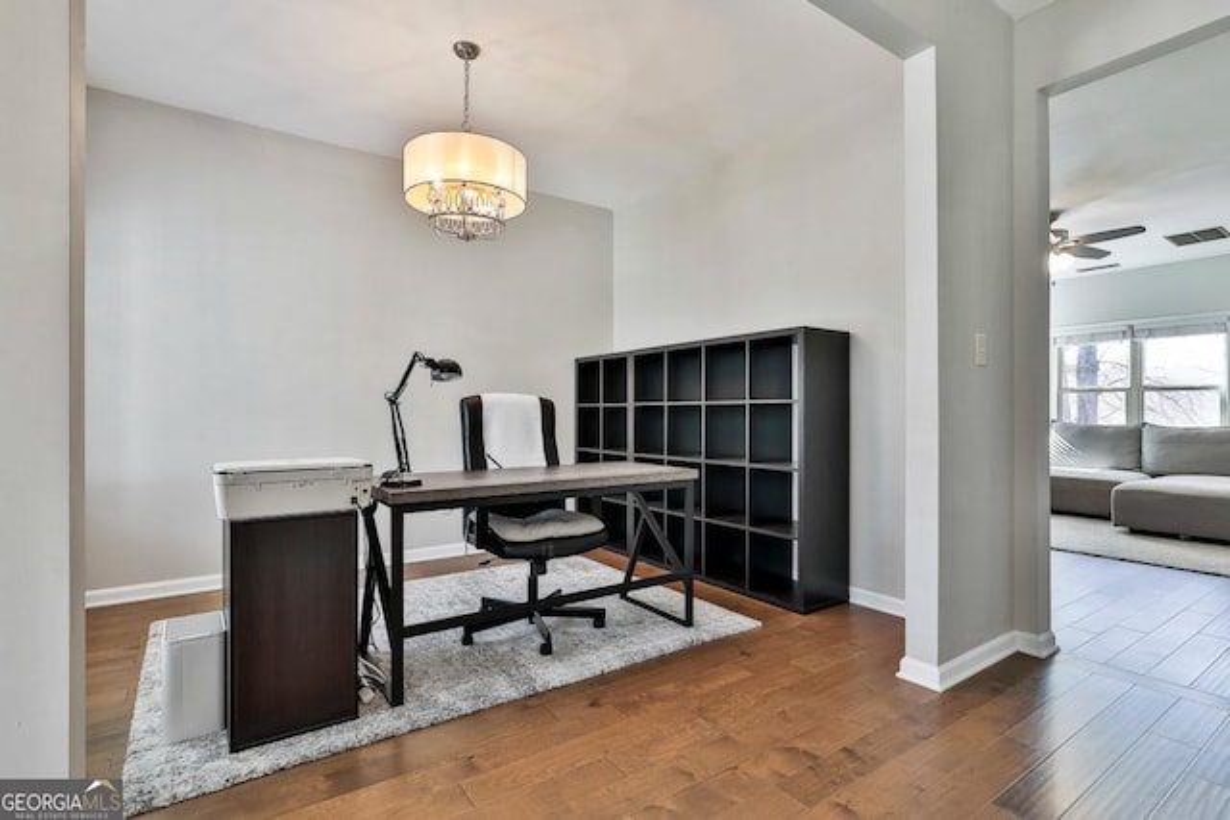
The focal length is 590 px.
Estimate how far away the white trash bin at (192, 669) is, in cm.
174.7
